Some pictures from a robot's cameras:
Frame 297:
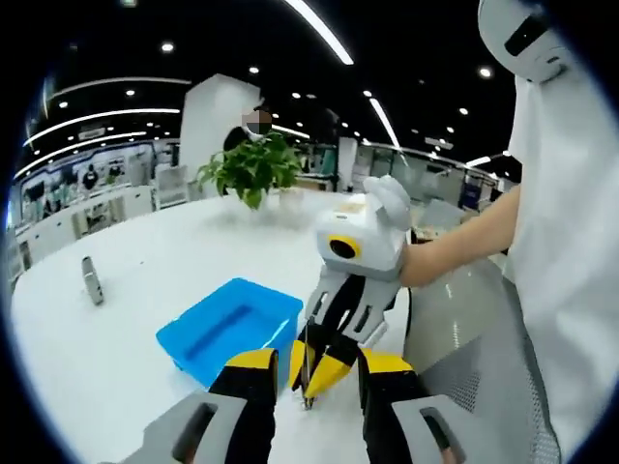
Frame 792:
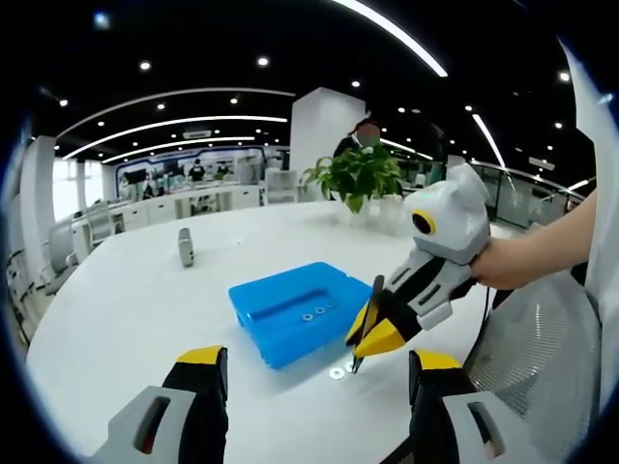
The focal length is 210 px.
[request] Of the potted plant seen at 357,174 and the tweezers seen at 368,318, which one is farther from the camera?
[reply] the potted plant
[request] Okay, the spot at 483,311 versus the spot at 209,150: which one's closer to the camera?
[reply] the spot at 483,311
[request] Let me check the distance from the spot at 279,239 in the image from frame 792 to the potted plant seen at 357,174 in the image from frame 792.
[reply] 33.5 cm
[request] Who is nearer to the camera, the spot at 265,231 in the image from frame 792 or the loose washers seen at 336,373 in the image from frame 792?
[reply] the loose washers seen at 336,373 in the image from frame 792
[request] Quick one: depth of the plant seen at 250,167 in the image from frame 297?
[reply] 58.0 cm
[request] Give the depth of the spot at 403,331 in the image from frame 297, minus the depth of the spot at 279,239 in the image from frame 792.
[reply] -31.2 cm
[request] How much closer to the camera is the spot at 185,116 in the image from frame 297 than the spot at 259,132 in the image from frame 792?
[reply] 221.9 cm
